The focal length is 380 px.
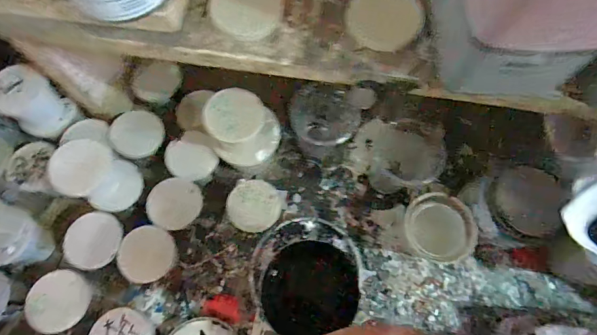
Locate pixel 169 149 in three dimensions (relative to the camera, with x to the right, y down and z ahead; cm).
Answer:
(-18.1, -2.6, 53.3)

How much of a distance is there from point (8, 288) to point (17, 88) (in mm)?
256

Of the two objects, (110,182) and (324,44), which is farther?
(110,182)

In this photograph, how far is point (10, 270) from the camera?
480 millimetres

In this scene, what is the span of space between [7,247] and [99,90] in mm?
228

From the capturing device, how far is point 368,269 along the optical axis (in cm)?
57.8

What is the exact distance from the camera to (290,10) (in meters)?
0.381

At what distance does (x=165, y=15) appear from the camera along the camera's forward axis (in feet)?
1.169

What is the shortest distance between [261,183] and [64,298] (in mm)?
279

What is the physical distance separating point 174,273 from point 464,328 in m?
0.423

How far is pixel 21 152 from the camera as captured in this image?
53.5 cm

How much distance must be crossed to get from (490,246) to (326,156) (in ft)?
0.932

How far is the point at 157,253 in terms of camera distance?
1.678ft

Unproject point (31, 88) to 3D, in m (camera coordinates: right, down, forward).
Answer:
(-0.359, -0.106, 0.505)

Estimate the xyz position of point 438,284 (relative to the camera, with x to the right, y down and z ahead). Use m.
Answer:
(0.207, 0.173, 0.580)

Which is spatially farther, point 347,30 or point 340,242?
point 340,242

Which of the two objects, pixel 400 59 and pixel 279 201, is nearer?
pixel 400 59

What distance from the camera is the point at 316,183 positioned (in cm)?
61.7

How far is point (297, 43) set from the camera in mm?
372

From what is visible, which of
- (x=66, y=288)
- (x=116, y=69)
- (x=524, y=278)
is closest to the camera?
(x=66, y=288)

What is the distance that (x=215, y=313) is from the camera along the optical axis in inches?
21.70

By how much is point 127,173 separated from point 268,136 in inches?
7.93

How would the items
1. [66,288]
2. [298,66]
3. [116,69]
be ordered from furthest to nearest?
[116,69] → [66,288] → [298,66]
